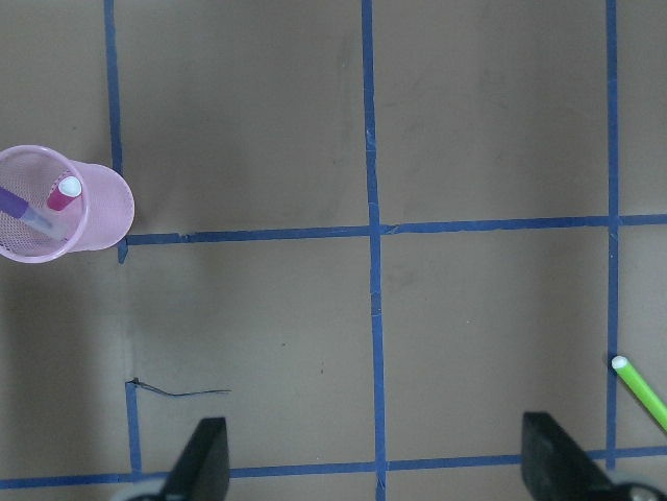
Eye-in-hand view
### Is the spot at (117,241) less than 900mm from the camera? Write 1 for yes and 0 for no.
1

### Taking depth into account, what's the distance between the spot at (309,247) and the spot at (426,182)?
132mm

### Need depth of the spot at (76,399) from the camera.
482mm

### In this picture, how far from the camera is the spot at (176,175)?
469mm

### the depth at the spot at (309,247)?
477mm

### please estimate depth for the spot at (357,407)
490mm

